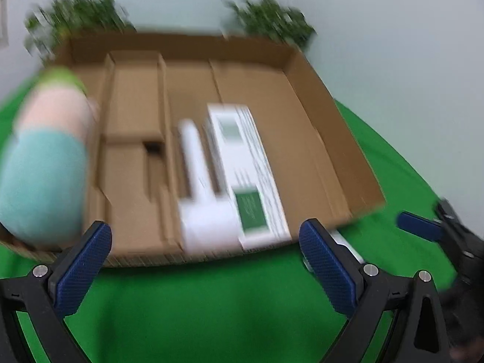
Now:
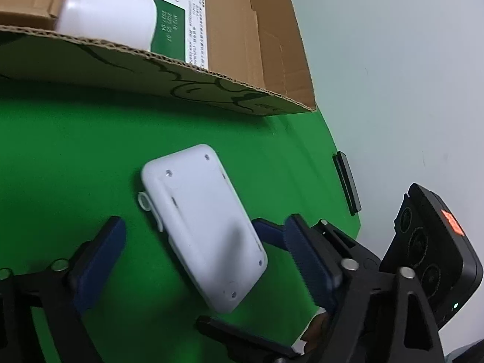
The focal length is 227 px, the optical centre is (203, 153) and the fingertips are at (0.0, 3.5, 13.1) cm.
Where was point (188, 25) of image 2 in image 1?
[263, 199]
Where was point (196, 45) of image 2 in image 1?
[274, 212]
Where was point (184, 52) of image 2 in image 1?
[267, 225]
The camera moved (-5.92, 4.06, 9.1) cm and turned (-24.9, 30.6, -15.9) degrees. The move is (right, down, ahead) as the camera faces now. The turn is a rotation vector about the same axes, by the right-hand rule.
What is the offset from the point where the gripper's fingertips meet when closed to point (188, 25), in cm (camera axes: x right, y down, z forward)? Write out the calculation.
In image 1: (263, 199)
Lens distortion: too large to triangulate
Depth by eye ≈ 16.3 cm
Right of the camera ≈ -1.3 cm
Down from the camera ≈ -10.4 cm
From the fingertips = (right, down, depth) − fingertips = (-1.3, -10.4, 16.3) − (0.0, 3.5, 13.1) = (-1.3, -13.9, 3.2) cm
Between the fingers? no
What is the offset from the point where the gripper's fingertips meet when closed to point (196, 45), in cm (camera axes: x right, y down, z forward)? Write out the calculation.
In image 1: (274, 212)
Lens distortion: too large to triangulate
Depth by eye ≈ 17.0 cm
Right of the camera ≈ -0.6 cm
Down from the camera ≈ -8.8 cm
From the fingertips = (right, down, depth) − fingertips = (-0.6, -8.8, 17.0) − (0.0, 3.5, 13.1) = (-0.6, -12.3, 3.9) cm
Between the fingers? no
